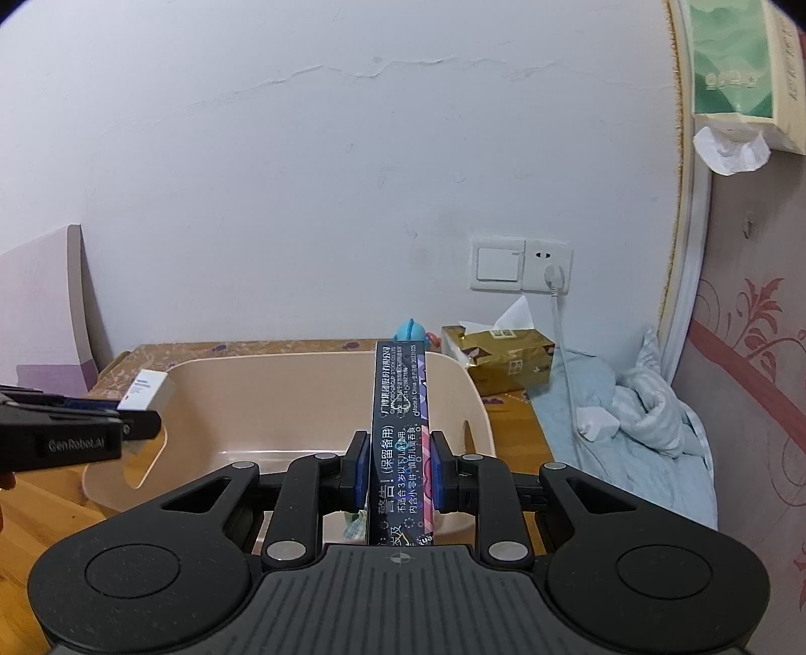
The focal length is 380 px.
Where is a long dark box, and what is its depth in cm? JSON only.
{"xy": [401, 510], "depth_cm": 11.1}
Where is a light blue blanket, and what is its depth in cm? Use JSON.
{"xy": [678, 485], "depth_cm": 38.2}
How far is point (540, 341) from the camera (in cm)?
47.8
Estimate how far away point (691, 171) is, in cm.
45.1
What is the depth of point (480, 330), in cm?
49.1
